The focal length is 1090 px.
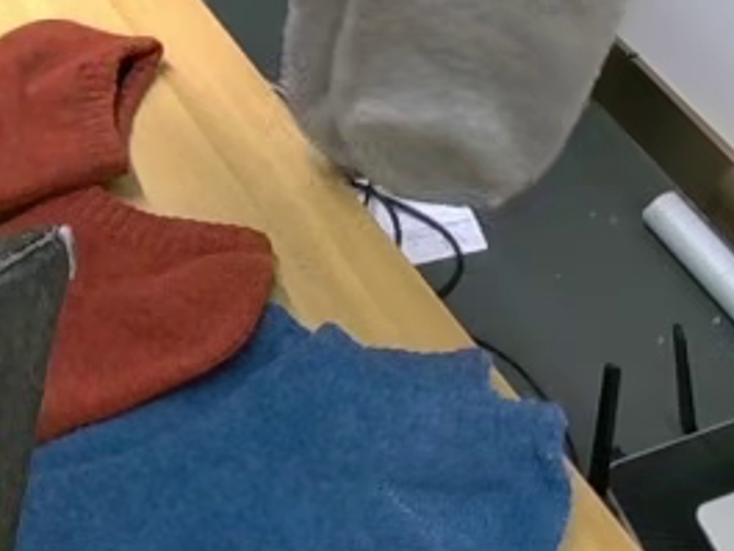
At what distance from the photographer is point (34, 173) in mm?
349

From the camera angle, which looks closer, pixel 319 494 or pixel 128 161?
pixel 319 494

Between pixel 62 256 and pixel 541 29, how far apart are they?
8.09 inches

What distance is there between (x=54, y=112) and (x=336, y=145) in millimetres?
103

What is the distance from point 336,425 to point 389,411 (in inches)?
0.58

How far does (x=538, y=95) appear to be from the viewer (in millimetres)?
298

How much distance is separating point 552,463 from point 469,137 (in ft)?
0.303

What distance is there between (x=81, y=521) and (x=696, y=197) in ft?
3.443

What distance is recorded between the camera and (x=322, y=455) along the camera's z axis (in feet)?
0.972

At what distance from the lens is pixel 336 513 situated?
28.6 cm

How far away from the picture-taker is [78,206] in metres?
0.344

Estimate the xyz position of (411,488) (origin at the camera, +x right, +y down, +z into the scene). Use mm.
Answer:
(11, 55, 290)

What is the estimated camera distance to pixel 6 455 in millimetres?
88

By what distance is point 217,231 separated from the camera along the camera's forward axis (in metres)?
0.340

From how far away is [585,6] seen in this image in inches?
10.80

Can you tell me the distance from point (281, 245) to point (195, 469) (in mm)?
86

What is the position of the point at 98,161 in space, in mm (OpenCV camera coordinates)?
(-88, -37, 351)

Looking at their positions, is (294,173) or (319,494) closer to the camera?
(319,494)

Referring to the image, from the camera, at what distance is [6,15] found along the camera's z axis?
1.346 ft

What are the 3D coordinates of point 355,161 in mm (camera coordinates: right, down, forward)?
(-4, -36, 340)
